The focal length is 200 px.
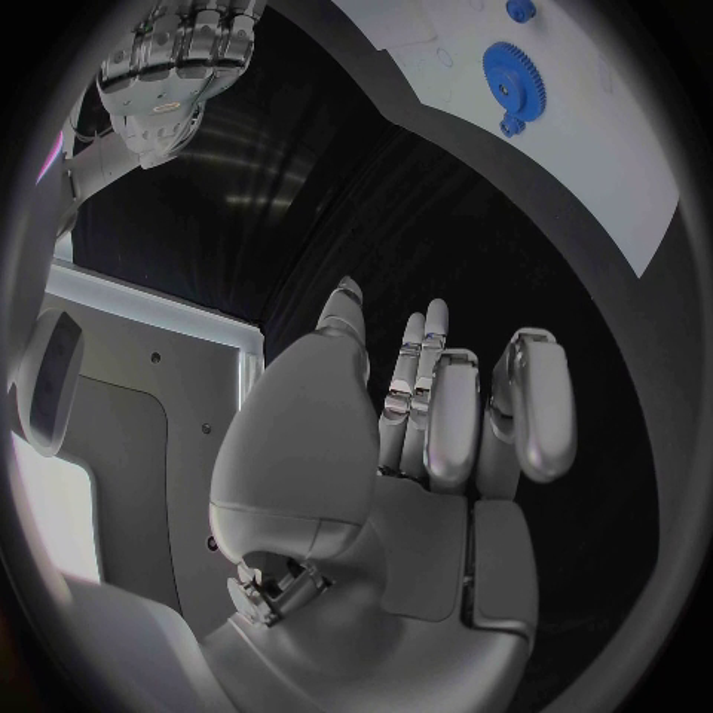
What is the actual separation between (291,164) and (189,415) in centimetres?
122.2

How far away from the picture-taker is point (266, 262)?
109.7 cm

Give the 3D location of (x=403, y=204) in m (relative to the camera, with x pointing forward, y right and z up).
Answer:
(0.541, 0.132, 0.371)

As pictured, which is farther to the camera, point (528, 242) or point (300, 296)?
point (300, 296)

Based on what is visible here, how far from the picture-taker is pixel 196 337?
1102 millimetres

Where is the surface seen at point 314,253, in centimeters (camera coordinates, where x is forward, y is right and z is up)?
(95.6, -22.8, 42.0)

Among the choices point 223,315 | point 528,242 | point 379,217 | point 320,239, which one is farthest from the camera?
point 223,315

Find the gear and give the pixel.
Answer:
(514, 82)

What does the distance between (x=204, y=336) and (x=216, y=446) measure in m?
0.59

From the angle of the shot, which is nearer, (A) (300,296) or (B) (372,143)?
(B) (372,143)

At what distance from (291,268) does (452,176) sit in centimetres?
99.0

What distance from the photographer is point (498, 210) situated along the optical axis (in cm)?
32.4

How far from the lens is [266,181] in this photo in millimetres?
760

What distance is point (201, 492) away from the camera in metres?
0.84

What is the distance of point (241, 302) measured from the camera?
4.189 ft

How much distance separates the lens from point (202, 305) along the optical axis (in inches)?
46.59

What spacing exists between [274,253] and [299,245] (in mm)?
155

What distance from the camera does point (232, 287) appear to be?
1.16 m
